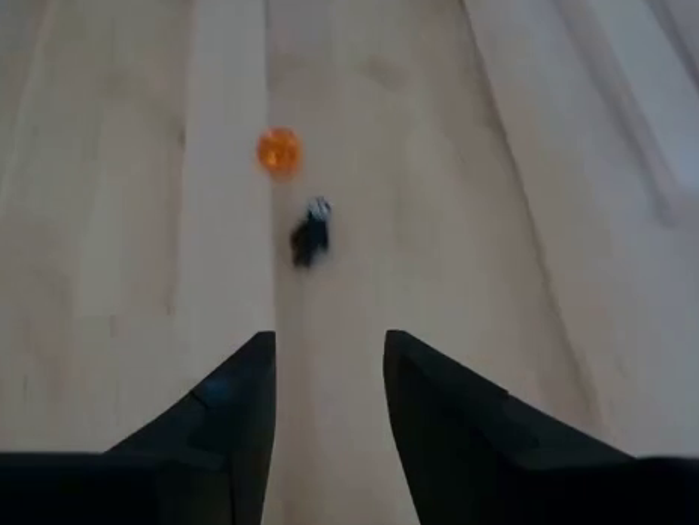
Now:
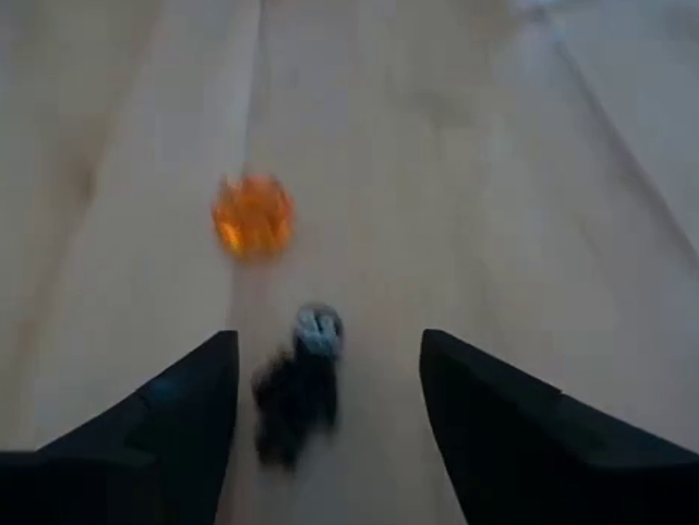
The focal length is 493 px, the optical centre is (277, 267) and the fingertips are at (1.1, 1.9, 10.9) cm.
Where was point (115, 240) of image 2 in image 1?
[203, 169]
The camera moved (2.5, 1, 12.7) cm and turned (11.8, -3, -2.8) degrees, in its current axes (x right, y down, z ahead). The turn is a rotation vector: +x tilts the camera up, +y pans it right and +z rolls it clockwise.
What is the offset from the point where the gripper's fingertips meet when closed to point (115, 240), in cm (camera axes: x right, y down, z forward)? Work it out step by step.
In image 1: (203, 169)
Lens distortion: small
Without the rotation = (203, 169) rotated by (-11.8, 3, 2.8) degrees = (233, 269)
Disparity in x = 233 − 115 = 118 px
Pixels from centre = 233 − 277 = -44 px
Depth = (focal length × move right − pixels from centre × move ahead) ÷ disparity = (493 × 2.5 − (-44) × 12.7) ÷ 118 = (1232.5 − (-558.8)) ÷ 118 = 1791.3 ÷ 118 = 15.2 cm
Right of the camera = (x − centre x) × depth ÷ focal length = (115 − 277) × 15.2 ÷ 493 = -5.0 cm
Down from the camera = (y − centre y) × depth ÷ focal length = (240 − 267) × 15.2 ÷ 493 = -0.8 cm
Offset = (right, down, depth) − fingertips = (-5.0, -0.8, 15.2) − (1.1, 1.9, 10.9) = (-6.1, -2.7, 4.3) cm
Between the fingers? no
